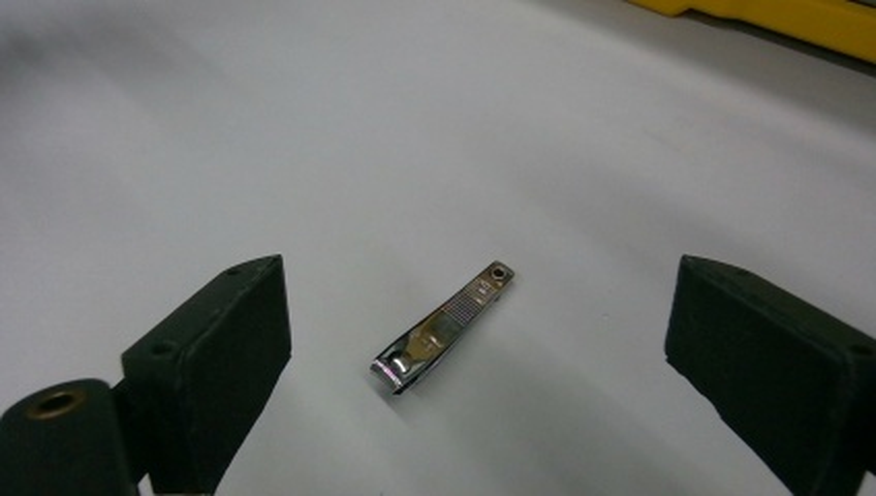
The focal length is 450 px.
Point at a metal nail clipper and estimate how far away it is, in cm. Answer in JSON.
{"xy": [445, 329], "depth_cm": 14.2}
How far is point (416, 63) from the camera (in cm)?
23.5
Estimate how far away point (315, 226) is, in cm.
17.7
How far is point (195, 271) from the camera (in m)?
0.17
